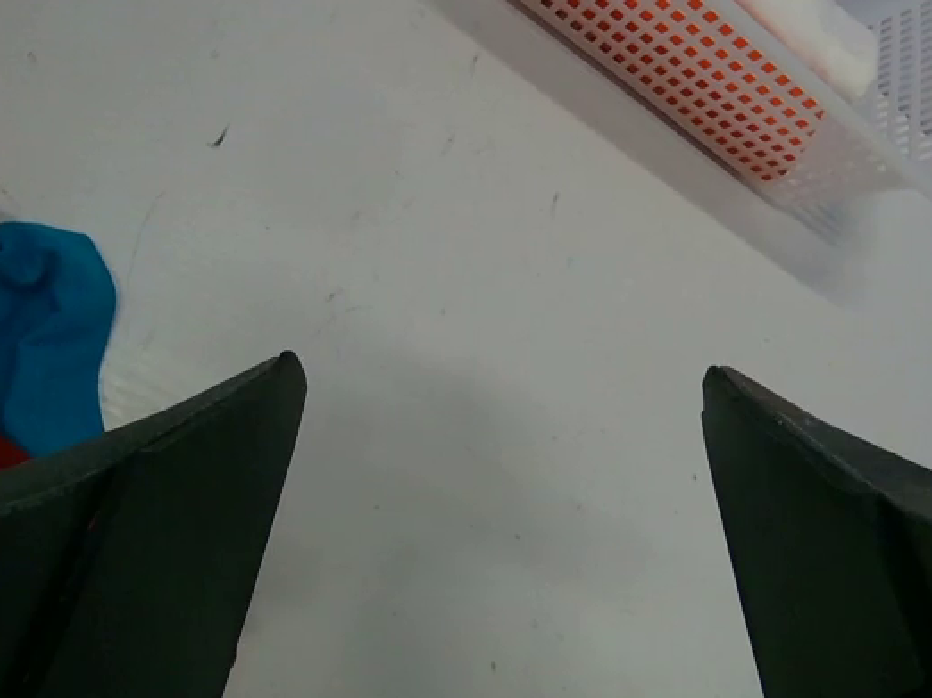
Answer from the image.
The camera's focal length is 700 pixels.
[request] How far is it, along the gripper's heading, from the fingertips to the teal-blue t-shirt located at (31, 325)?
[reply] 5.0 centimeters.
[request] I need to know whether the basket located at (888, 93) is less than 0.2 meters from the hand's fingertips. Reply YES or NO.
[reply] NO.
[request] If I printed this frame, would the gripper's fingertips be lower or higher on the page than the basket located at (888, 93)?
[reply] Lower.
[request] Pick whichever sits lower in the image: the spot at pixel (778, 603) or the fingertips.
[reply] The spot at pixel (778, 603).
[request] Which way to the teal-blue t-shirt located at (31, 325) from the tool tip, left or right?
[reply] Left.
